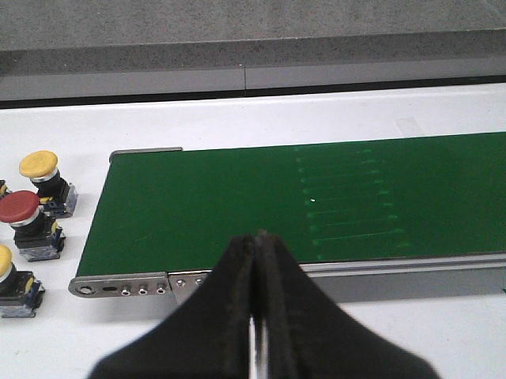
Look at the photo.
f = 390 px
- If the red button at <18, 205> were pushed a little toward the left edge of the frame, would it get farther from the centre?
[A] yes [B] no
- A
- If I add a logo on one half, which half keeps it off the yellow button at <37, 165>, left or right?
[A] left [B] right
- B
